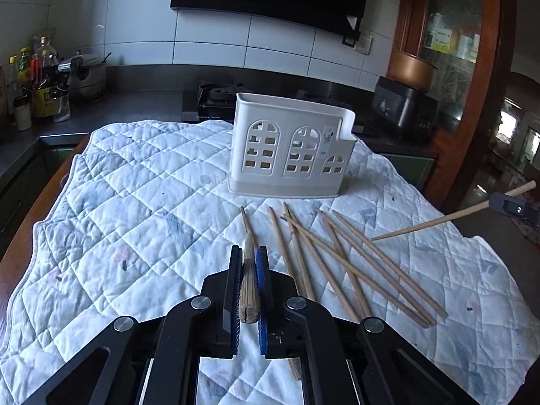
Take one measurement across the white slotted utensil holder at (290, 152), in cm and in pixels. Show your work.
Actual size ≈ 15.6 cm
Opposite edges: (287, 198), (299, 100)
Size in the image = √((299 − 287)² + (198 − 100)²) = 99 px
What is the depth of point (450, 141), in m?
0.879
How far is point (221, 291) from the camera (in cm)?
8.7
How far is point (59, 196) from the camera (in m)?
0.314
